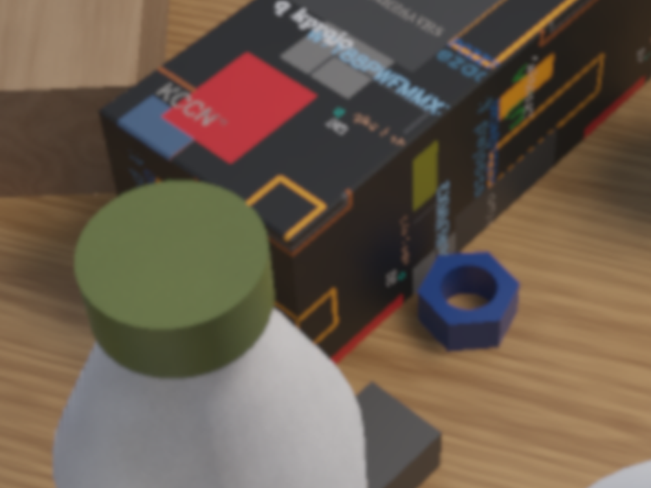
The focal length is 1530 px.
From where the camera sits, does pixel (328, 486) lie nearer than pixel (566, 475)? yes
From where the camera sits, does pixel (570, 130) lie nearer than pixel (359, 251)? no
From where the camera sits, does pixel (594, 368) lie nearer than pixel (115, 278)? no
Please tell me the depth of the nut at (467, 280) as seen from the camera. From where the picture was taken, the nut at (467, 280) is about 45.0 centimetres away.
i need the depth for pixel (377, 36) The distance between the lens and pixel (377, 36) is 43.1 centimetres.
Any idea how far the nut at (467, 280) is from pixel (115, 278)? From the nut at (467, 280) to pixel (115, 278) it is 22.7 centimetres.
